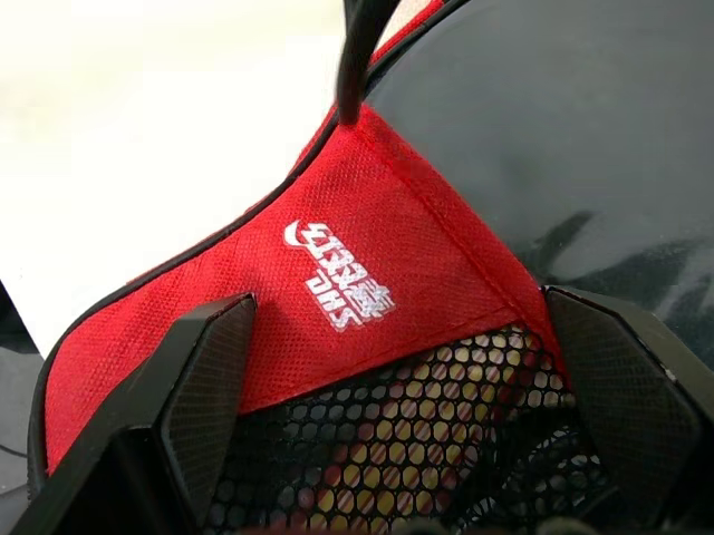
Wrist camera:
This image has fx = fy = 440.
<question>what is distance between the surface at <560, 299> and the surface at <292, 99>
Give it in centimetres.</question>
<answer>10.7</answer>
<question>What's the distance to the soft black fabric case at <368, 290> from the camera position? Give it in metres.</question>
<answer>0.106</answer>
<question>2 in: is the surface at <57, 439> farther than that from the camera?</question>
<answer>yes</answer>
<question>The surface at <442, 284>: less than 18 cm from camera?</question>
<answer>yes</answer>
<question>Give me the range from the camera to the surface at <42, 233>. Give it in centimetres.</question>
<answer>14.9</answer>
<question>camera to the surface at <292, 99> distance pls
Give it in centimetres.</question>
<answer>14.9</answer>
